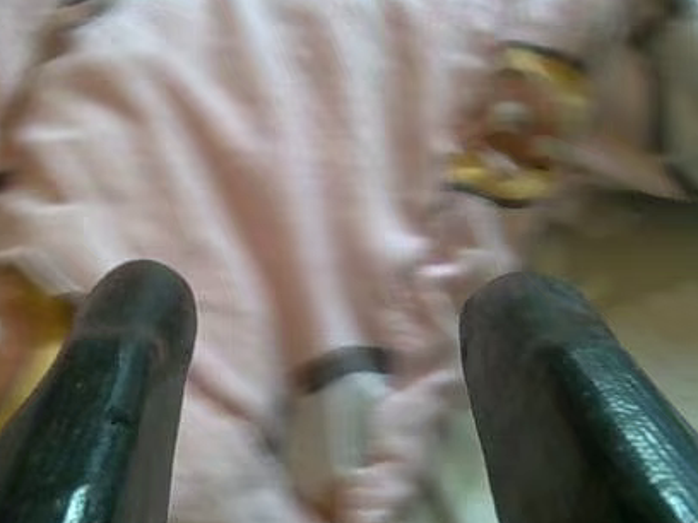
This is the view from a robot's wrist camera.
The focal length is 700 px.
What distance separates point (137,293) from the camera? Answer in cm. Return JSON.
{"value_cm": 8.9}
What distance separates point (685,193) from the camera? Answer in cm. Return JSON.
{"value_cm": 35.8}
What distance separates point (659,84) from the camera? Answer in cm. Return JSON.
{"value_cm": 33.0}
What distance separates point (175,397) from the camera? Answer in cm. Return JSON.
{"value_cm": 8.7}
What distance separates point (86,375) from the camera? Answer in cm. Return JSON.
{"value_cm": 6.6}
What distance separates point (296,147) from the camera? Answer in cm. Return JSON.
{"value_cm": 26.1}
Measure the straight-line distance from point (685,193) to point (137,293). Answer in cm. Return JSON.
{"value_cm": 33.3}
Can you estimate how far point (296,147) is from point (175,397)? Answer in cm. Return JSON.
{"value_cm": 18.4}
